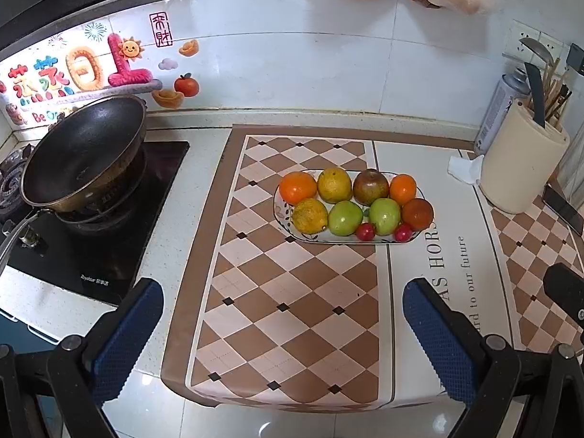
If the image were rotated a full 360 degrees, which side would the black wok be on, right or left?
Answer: left
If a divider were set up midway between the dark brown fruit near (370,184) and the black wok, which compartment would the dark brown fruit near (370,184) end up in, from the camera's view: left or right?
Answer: right
